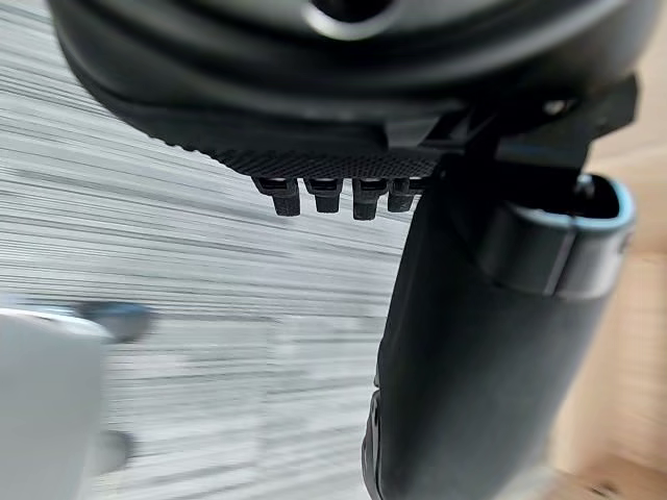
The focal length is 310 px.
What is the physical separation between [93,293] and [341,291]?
0.46 m

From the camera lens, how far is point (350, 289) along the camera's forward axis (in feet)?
2.46

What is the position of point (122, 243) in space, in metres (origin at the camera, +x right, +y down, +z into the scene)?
(-0.366, -0.035, 0.510)

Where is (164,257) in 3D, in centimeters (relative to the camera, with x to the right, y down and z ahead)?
(-31.7, -1.2, 54.2)

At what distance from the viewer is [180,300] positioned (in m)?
0.56

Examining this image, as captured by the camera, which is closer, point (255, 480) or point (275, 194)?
point (275, 194)

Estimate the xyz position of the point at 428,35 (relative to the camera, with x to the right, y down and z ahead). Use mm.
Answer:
(10, -27, 38)

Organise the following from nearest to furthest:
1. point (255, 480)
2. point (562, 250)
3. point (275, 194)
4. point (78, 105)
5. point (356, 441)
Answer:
1. point (562, 250)
2. point (275, 194)
3. point (78, 105)
4. point (255, 480)
5. point (356, 441)

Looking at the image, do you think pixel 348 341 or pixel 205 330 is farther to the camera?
pixel 348 341

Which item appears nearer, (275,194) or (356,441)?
(275,194)

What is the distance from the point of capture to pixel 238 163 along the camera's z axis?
2.99 inches

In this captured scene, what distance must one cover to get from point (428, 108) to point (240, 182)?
2.047 feet

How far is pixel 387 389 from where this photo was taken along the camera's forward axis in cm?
6.7

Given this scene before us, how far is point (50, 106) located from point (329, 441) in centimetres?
79.9

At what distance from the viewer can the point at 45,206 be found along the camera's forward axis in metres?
0.46

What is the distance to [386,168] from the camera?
69 millimetres

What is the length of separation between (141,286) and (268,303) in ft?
0.72

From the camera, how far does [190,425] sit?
560 millimetres

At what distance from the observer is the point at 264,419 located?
633mm

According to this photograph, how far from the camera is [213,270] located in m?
0.58

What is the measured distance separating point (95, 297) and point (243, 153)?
0.57 m

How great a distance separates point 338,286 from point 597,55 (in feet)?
2.29

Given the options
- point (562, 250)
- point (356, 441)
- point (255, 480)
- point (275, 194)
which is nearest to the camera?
point (562, 250)
